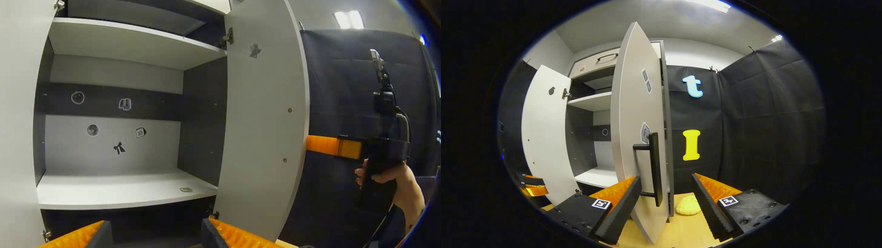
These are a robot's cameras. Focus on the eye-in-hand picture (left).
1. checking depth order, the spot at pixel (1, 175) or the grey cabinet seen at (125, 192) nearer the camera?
The spot at pixel (1, 175)
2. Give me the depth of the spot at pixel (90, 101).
51.1 centimeters
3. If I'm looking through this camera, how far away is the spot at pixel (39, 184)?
29.6 centimeters
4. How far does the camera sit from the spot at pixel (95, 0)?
38.1 centimeters
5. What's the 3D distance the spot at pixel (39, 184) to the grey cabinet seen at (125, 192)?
23.0 centimeters
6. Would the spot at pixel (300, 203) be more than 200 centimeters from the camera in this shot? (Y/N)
N
